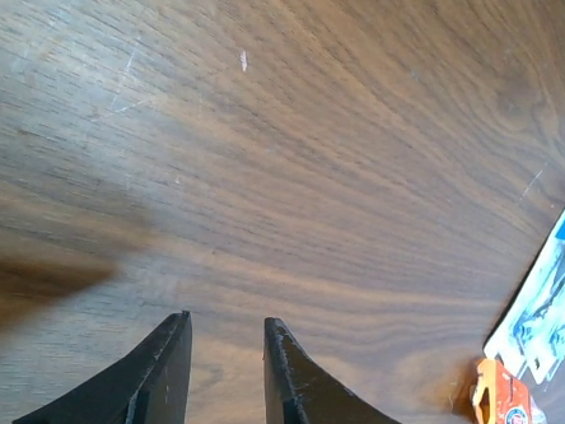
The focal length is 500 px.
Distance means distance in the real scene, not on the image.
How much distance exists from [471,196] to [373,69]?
0.132 meters

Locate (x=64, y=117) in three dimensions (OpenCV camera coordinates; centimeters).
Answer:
(-6.0, -2.6, 13.3)

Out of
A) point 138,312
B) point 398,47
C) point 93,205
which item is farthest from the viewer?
point 398,47

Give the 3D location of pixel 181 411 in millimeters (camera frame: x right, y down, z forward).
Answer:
(-26, 51, 122)

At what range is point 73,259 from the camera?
0.145m

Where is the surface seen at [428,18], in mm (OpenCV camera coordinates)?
(65, -87, 233)

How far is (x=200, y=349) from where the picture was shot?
0.191m

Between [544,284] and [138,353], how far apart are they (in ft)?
1.383

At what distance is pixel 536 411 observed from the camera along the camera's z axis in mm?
413

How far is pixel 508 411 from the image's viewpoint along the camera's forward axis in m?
0.393

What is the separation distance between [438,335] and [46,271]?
0.892 feet

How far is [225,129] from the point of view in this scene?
172 mm

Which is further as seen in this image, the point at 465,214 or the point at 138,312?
the point at 465,214

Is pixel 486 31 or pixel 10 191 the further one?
pixel 486 31

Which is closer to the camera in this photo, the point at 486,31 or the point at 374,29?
the point at 374,29

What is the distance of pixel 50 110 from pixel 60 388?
88 mm

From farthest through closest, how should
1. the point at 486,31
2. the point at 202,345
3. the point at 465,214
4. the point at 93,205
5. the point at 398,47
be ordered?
the point at 465,214
the point at 486,31
the point at 398,47
the point at 202,345
the point at 93,205

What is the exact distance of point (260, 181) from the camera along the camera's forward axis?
189 millimetres

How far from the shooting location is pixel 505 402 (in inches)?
15.49

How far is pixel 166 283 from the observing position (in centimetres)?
17.1

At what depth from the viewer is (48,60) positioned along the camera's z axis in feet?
0.418

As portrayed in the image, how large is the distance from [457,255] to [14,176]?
269 mm

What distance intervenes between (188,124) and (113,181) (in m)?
0.031
